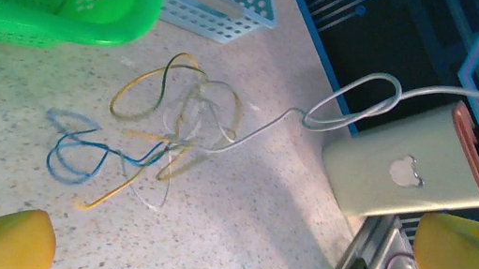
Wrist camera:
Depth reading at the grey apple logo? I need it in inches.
~20.1 inches

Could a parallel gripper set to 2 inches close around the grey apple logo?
Yep

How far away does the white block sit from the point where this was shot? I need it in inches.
~21.5 inches

